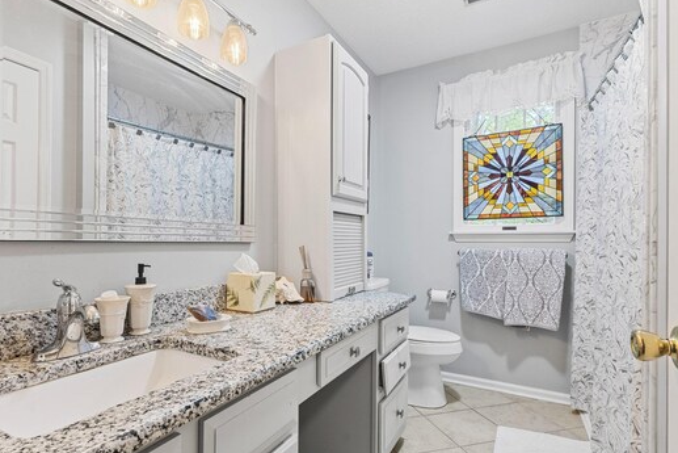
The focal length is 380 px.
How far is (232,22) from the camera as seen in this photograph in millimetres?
1520

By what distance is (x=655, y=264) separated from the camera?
0.78m

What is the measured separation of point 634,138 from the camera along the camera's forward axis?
4.95 ft

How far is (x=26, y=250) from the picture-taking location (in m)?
0.90

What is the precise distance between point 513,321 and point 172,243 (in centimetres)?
228

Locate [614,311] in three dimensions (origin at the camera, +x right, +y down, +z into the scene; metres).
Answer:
(1.19, 0.37, 1.70)

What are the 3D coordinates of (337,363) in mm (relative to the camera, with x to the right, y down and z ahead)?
(-8, 465, 1259)

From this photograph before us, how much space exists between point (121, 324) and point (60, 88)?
671 millimetres

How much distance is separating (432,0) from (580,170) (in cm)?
140

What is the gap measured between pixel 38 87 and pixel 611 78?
2341mm

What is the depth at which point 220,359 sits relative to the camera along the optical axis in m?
0.97

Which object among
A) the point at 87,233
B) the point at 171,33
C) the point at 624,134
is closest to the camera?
the point at 87,233

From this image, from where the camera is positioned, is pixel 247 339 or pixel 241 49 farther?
pixel 241 49

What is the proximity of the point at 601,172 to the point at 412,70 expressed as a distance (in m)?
1.64

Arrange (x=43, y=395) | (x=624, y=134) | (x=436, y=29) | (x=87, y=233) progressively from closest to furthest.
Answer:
(x=43, y=395)
(x=87, y=233)
(x=624, y=134)
(x=436, y=29)

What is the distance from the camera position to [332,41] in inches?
71.7

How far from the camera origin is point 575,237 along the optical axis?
2573 mm

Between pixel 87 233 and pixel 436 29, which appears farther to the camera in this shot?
pixel 436 29

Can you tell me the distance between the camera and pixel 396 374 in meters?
1.79

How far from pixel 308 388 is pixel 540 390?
2235 millimetres

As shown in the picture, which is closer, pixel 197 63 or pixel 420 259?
pixel 197 63

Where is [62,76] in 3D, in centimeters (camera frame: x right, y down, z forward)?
(-76, -41, 100)

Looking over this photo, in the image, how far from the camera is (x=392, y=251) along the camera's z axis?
3136 mm
